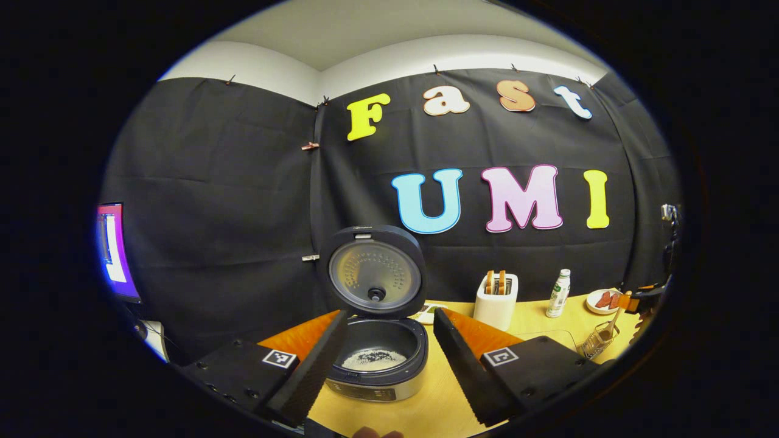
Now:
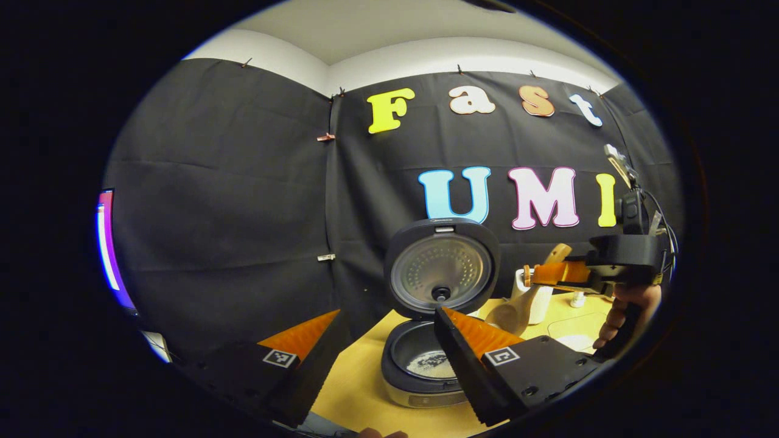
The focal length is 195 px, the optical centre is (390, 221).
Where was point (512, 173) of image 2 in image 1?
[486, 173]
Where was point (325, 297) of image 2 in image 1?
[310, 294]
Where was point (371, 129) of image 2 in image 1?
[349, 136]
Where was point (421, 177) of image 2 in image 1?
[394, 182]
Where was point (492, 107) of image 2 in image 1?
[466, 106]
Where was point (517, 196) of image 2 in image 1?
[491, 197]
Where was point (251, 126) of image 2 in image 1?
[239, 142]
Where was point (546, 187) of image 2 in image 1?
[524, 187]
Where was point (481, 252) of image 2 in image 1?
[405, 257]
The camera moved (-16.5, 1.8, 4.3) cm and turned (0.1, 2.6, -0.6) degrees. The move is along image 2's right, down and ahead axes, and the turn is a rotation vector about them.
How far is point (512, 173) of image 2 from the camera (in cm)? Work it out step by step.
Match in image 1: (486, 173)
Lens distortion: too large to triangulate
Depth ≈ 73.0 cm
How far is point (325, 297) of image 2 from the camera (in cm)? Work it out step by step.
Match in image 1: (310, 294)
Lens distortion: too large to triangulate
Depth ≈ 92.4 cm
